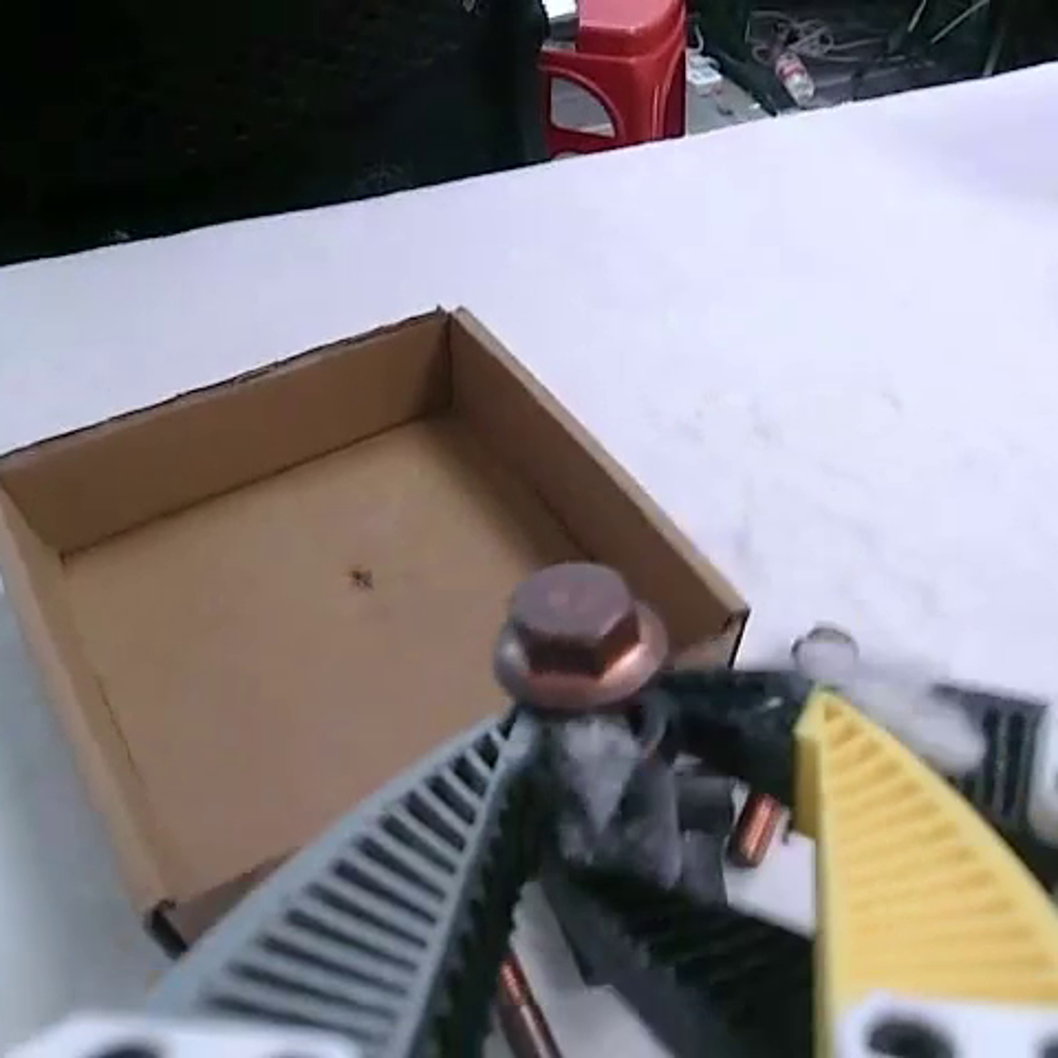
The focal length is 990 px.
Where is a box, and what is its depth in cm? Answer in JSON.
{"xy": [263, 567], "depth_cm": 31.4}
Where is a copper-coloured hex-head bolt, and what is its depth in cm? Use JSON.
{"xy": [583, 644], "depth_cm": 11.8}
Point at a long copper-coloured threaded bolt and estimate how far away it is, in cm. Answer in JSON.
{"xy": [512, 1012], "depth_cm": 22.9}
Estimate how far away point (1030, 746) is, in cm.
13.1
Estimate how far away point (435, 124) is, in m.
0.799
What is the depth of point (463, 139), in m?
0.825
